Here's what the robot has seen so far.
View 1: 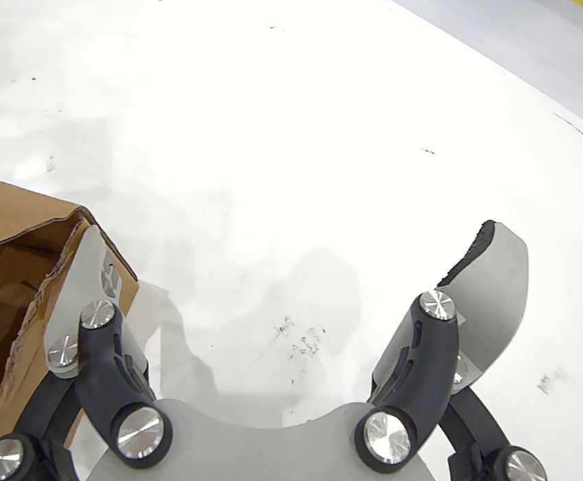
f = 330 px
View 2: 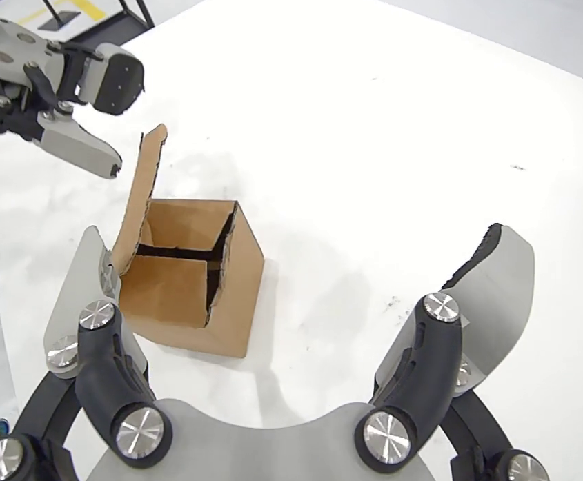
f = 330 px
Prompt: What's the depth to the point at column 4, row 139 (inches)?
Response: The point at column 4, row 139 lies at roughly 17.3 inches from the camera.

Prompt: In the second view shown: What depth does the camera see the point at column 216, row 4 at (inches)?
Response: Along the camera's viewing axis, the point at column 216, row 4 is 20.6 inches out.

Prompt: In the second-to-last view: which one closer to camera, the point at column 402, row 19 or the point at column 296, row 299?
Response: Looking at the point at column 402, row 19 and the point at column 296, row 299, what sits nearer the lens is the point at column 296, row 299.

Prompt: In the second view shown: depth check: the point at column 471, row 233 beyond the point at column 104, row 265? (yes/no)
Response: yes

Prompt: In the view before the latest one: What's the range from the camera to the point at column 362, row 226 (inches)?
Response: The point at column 362, row 226 is at a depth of 8.4 inches.

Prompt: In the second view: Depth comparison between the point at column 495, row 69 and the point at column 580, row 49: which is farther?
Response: Measured from the camera, the farther of the point at column 495, row 69 and the point at column 580, row 49 is the point at column 580, row 49.

